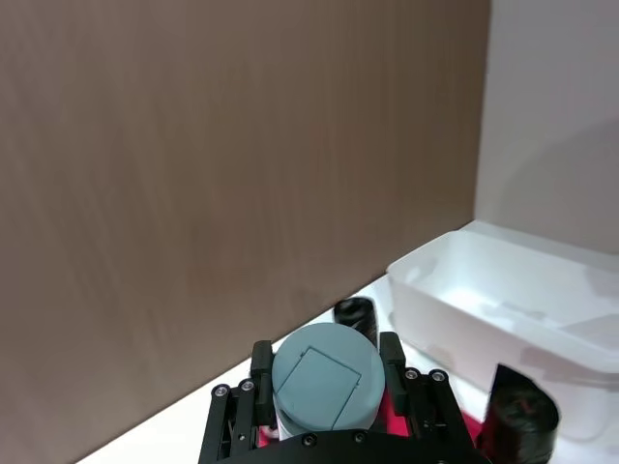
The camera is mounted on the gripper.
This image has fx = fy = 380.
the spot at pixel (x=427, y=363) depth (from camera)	541 millimetres
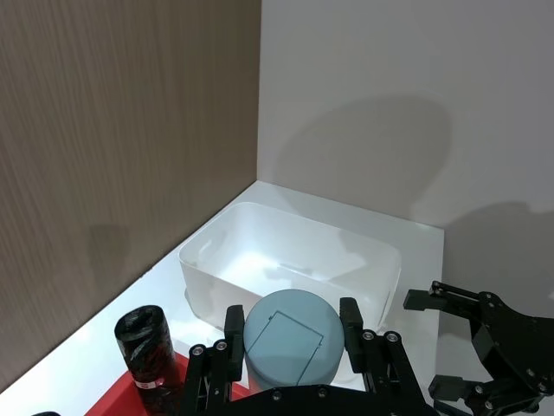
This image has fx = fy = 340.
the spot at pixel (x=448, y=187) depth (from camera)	726 millimetres
